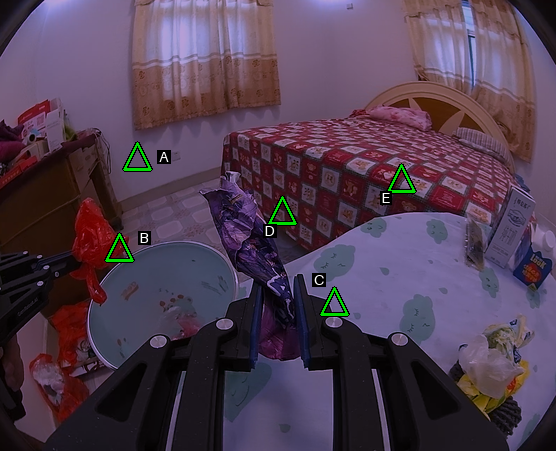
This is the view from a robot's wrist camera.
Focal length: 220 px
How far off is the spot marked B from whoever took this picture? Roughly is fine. about 173 millimeters
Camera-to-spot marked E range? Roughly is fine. about 525 millimeters
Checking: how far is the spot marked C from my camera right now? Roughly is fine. about 202 millimeters
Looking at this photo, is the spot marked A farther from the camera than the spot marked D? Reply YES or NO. YES
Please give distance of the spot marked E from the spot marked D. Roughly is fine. about 617 millimeters
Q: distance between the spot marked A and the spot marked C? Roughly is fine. about 2038 millimeters
